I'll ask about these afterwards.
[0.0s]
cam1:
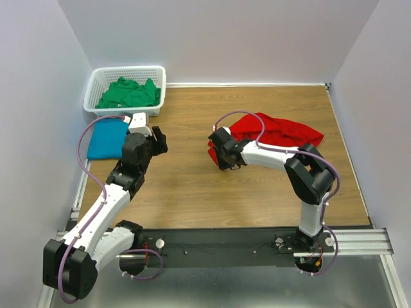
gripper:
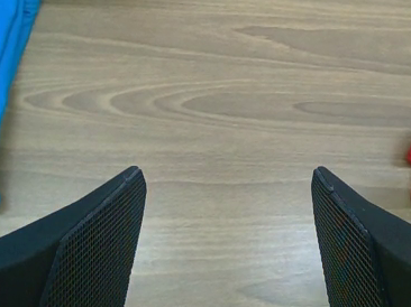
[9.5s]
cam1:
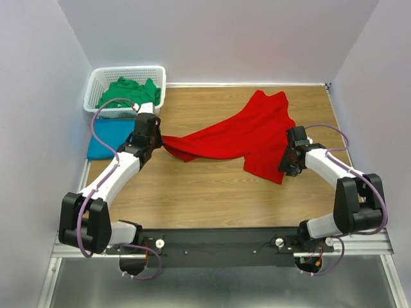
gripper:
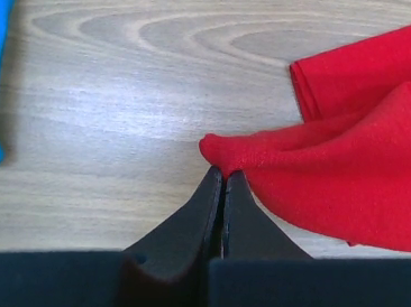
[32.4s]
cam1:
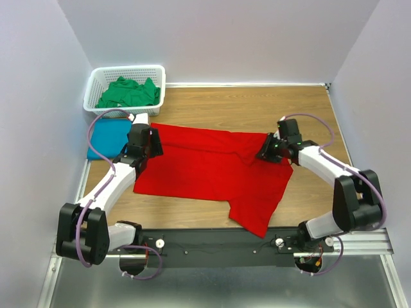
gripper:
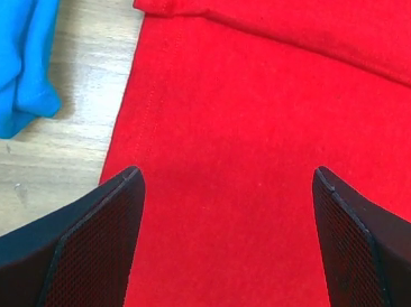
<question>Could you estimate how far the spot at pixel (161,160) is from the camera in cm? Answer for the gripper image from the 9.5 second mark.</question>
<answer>27.3</answer>
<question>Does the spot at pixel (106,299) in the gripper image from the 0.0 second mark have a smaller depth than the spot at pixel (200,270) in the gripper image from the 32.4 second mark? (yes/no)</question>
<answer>Yes.</answer>
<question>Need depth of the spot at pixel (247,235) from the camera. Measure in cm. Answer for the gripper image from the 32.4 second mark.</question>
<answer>24.9</answer>
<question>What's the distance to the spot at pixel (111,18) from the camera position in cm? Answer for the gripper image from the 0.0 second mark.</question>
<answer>37.6</answer>
